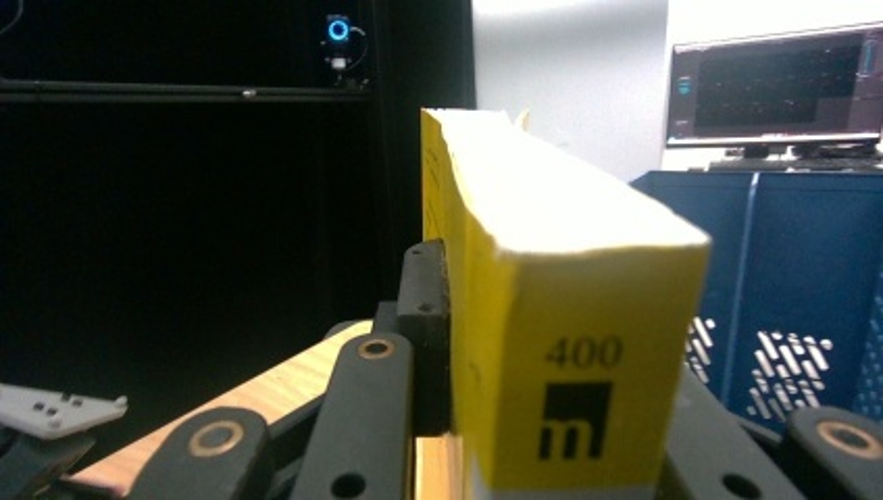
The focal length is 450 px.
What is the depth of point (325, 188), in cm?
167.7
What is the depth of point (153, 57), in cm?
109.3
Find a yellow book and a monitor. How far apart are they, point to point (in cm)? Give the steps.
Yellow book: pixel (575, 259), depth ≈ 4.2 cm
Monitor: pixel (784, 88), depth ≈ 147.1 cm
Offset in the image plane ≈ 123.2 cm
Depth offset = 147.1 - 4.2 = 142.9 cm
Straight-line distance = √(offset in the image plane² + depth offset²) = √(123.2² + 142.9²) = 188.7 cm
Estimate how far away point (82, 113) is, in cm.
101.6
